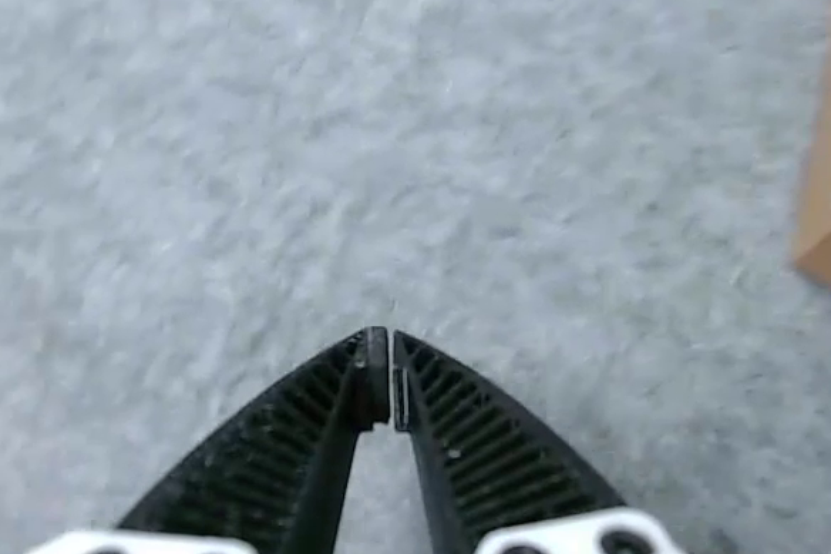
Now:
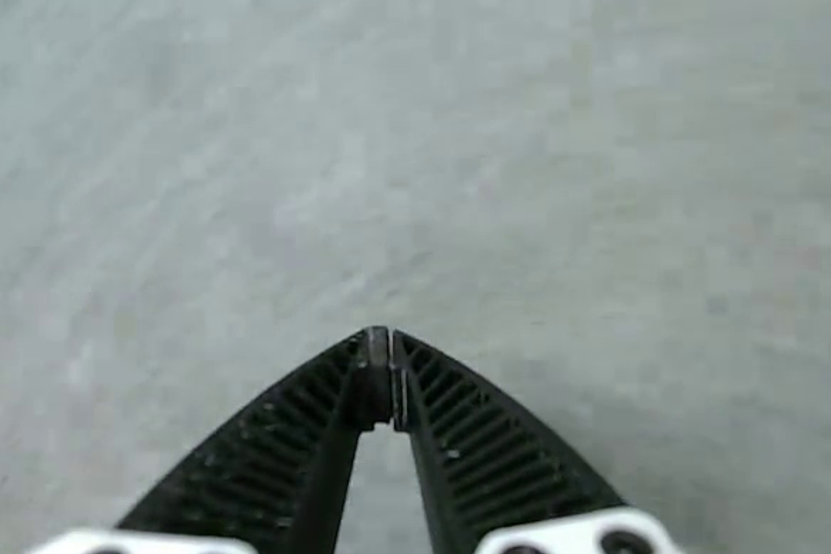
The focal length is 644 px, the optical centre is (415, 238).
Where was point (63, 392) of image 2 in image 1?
out of view
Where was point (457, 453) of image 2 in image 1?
on the gripper
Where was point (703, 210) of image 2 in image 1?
[608, 206]
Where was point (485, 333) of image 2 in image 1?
hidden
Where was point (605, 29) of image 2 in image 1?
[464, 23]
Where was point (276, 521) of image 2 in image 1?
on the gripper
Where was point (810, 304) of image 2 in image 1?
[750, 295]
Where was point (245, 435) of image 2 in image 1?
on the gripper
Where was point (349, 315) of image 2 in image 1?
[185, 408]
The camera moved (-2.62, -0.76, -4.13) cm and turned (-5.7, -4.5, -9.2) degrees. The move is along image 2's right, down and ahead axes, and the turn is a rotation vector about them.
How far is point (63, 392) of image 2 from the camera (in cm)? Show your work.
Same point in image 1: out of view, so can't triangulate
Estimated depth ≈ 19.1 cm
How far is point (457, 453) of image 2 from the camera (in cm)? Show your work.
Same point in image 1: it moves with the camera, so can't triangulate
Estimated depth ≈ 9.5 cm
